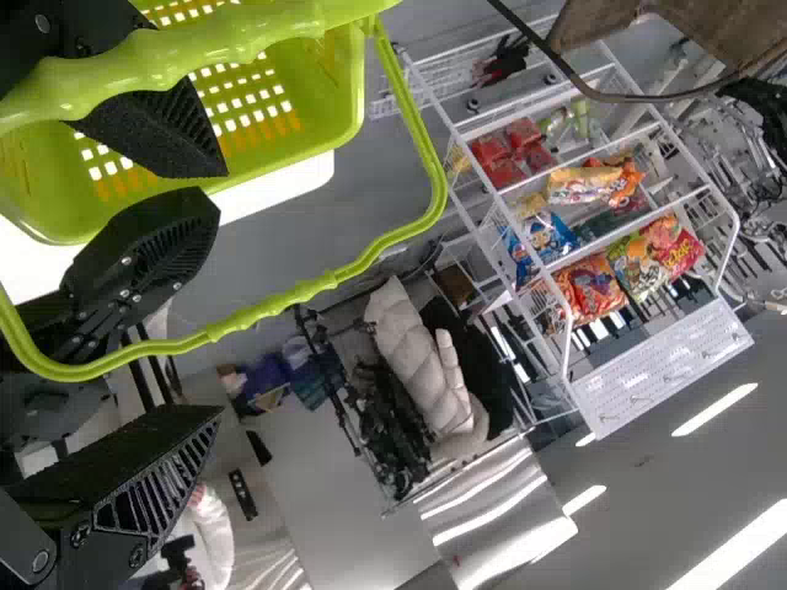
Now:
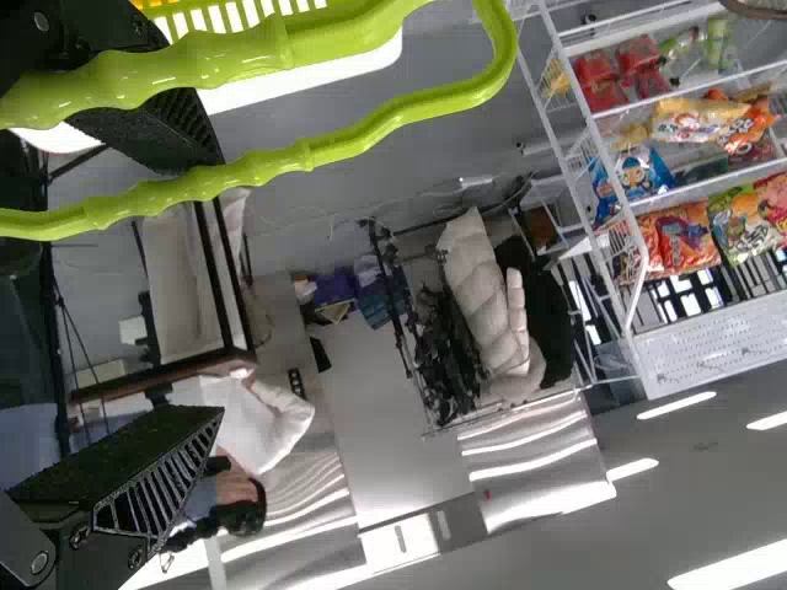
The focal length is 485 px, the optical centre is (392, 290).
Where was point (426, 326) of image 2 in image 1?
[366, 400]
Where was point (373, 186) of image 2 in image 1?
[294, 271]
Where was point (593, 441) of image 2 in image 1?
[543, 478]
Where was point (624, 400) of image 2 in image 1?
[560, 431]
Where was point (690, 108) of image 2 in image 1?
[576, 176]
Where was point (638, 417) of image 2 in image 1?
[577, 445]
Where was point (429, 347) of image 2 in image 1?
[374, 420]
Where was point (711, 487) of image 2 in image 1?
[657, 501]
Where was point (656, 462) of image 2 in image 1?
[604, 488]
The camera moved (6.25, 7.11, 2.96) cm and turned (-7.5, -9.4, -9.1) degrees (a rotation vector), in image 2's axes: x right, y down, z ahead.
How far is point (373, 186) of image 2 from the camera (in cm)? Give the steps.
Same point in image 1: (294, 271)
Lens distortion: small
Corrected for the turn = (294, 271) rotated by (7.5, 9.4, 9.1) degrees = (383, 199)
Shift in y = 199 - 186 = 13 px
Pixels from centre = 199 - 290 = -91 px
Depth = (focal length · move down - pixels from centre · move ahead) / shift = (485 · 7.11 - (-91) · 2.96) / 13 = (3448.35 - (-269.36)) / 13 = 3717.71 / 13 = 286.0 cm
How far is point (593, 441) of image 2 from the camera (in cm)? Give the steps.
Same point in image 1: (543, 478)
Lens distortion: small
Corrected for the turn = (543, 478) rotated by (7.5, 9.4, 9.1) degrees = (598, 445)
Shift in x = 598 - 593 = 5 px, too small to triangulate
Depth ≈ 361.3 cm
